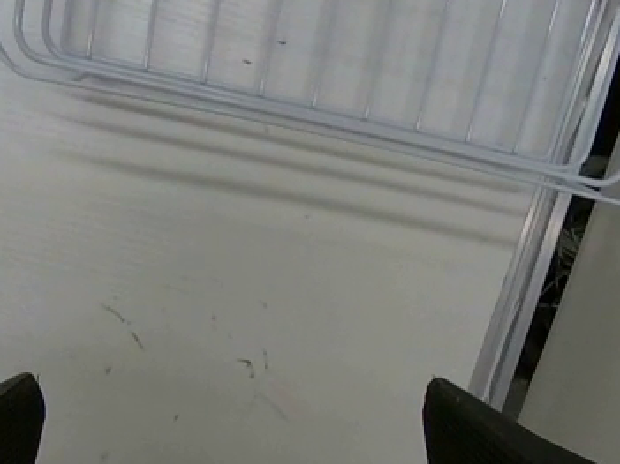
Not the pixel distance, the real one: how far is pixel (551,417) from the dish rack at (403,147) (centimetres)? Answer in JSON.
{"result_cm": 20.7}
Not the pixel distance, the real one: how far is pixel (181,260) from pixel (237,16) (centimetres)? Answer in JSON.
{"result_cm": 13.8}
Not the pixel distance, the real one: how far is pixel (412,179) from pixel (7,133) (centimetres)? Answer in JSON.
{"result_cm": 23.1}
Not the pixel distance, the real one: how far is pixel (196,52) from pixel (470,191) (centimetres)? Answer in JSON.
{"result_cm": 18.1}
How far is pixel (412,179) from me, looking through this camera (centimetres)? Answer in JSON.
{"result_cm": 42.3}
How far is pixel (7,133) from me, looking through this camera (centimetres)? Answer in JSON.
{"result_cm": 37.4}
In this picture, how far from the camera is the dish rack at (403,147) (centimetres)? Answer in JSON.
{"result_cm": 41.9}
Range to pixel (237,16) (centimetres)? Answer in JSON.
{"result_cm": 39.0}
